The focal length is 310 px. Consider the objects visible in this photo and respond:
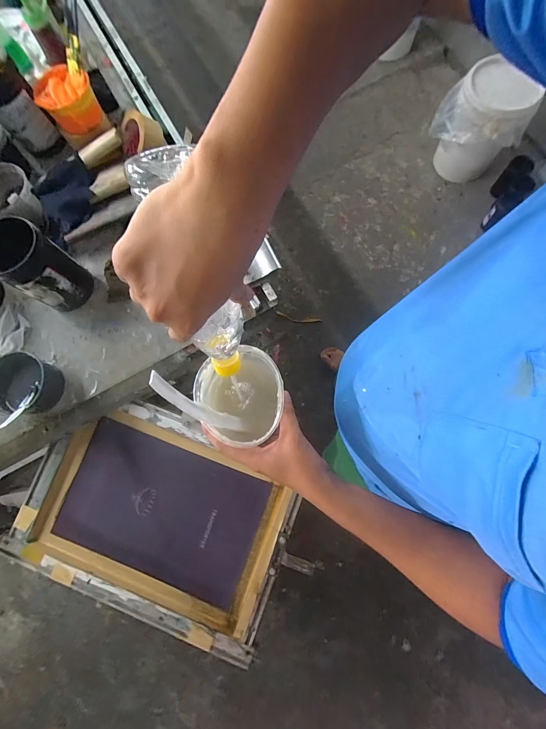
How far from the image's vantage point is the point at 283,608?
1.208 m

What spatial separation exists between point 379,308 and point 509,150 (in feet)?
2.943

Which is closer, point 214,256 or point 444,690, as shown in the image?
point 214,256

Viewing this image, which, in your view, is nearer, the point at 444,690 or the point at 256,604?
the point at 256,604

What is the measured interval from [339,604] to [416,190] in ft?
6.160

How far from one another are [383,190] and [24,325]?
1.625 metres

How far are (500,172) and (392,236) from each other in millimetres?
555

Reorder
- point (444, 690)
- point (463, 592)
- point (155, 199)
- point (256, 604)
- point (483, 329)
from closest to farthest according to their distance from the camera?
point (155, 199)
point (483, 329)
point (463, 592)
point (256, 604)
point (444, 690)

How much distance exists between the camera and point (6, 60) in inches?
22.07

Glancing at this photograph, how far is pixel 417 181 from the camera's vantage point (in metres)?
1.555

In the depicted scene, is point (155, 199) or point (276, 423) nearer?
point (155, 199)

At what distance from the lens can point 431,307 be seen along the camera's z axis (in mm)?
287

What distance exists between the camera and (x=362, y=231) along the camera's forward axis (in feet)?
4.991

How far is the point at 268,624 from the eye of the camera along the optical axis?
47.30 inches

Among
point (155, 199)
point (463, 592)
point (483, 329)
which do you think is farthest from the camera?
point (463, 592)

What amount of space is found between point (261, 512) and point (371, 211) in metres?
1.477

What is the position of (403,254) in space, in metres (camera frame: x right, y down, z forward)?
(0.628, -0.534, 1.490)

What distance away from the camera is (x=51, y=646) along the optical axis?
1.168 m

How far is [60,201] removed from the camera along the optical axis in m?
0.591

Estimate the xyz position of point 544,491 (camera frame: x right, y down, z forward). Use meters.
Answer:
(0.161, 0.074, 0.185)

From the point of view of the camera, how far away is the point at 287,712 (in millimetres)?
1164

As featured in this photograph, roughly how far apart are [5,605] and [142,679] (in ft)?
1.934

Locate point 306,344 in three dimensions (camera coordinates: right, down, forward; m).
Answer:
(0.158, -0.096, 1.442)
